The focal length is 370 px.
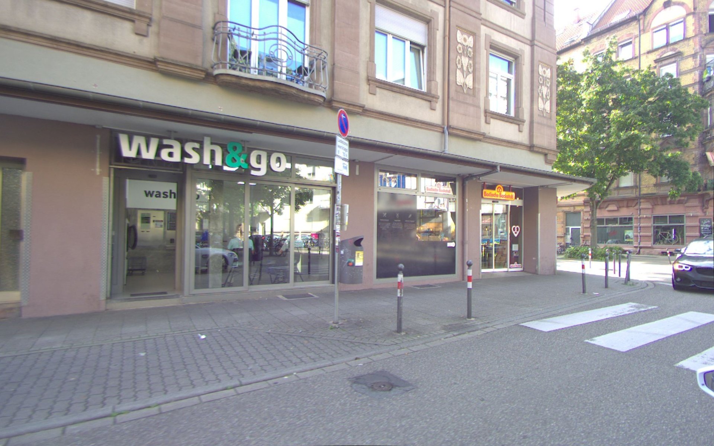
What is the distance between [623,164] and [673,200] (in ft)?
17.7

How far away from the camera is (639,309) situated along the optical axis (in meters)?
6.97

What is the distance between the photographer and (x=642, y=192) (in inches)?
1138

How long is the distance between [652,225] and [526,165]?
26220mm

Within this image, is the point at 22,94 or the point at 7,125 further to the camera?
the point at 7,125

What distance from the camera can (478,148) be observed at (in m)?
11.2

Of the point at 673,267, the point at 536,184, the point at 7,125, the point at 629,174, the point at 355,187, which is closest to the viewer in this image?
the point at 7,125

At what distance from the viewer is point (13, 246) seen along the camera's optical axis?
5.86 meters

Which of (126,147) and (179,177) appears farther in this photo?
(179,177)

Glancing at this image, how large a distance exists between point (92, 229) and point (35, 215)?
0.75 m

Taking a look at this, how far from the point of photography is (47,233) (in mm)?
5776

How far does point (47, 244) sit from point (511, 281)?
395 inches

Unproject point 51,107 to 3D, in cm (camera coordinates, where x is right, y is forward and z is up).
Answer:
(-448, 532, 164)

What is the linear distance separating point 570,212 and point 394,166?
3109cm

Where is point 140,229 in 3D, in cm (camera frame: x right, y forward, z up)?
(-641, 1071, -12)

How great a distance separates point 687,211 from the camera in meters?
26.6

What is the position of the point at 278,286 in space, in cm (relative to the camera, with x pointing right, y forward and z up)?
(-171, 771, -123)

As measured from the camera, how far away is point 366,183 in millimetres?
8879

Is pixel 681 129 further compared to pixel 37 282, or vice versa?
pixel 681 129

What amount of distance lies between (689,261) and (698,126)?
24143 mm

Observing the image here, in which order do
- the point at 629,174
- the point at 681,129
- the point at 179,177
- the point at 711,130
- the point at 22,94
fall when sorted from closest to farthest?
the point at 22,94, the point at 179,177, the point at 681,129, the point at 711,130, the point at 629,174

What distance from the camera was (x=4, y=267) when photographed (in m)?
5.81

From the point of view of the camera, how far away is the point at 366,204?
29.1 ft
